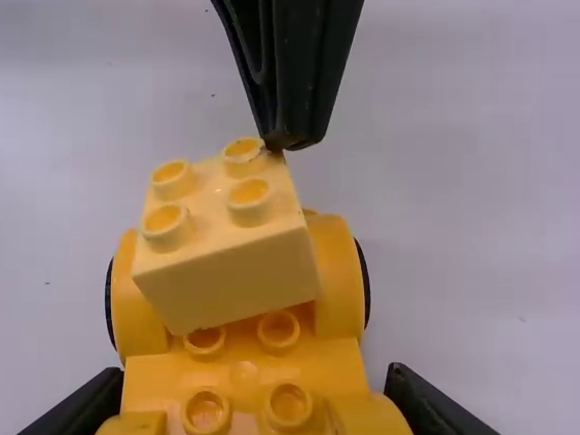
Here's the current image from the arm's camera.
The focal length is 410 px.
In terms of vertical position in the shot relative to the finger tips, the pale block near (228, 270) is further up.
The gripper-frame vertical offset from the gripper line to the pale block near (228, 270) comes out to 3.5 centimetres up.
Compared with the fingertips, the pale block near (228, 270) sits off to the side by 0.5 centimetres to the left.
